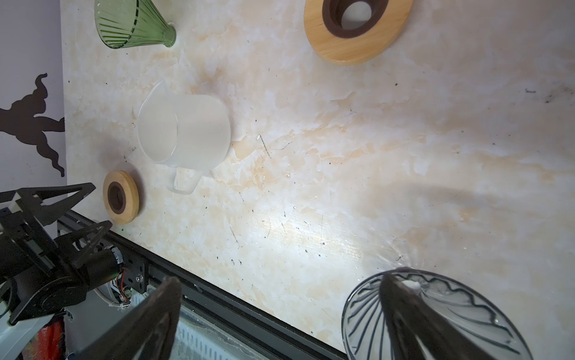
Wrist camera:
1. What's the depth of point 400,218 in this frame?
0.213 m
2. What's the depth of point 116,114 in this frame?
0.417 m
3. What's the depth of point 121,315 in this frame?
0.463 m
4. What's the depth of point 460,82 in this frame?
0.184 m
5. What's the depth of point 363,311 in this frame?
0.164 m
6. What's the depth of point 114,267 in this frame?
0.407 m
